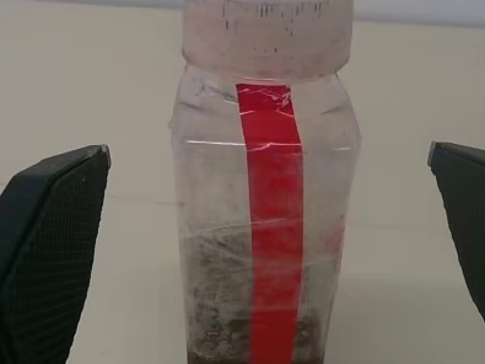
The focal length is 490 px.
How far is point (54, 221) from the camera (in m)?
0.071
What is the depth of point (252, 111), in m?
0.092
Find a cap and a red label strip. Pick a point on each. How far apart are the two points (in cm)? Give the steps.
Cap: at (265, 20), depth ≈ 8.4 cm
Red label strip: at (274, 151), depth ≈ 9.4 cm
Difference across the image ≈ 2.3 cm
Depth difference = 9.4 − 8.4 = 1.0 cm
Straight-line distance = √(difference across the image² + depth difference²) = √(2.3² + 1.0²) = 2.5 cm
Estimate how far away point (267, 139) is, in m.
0.093
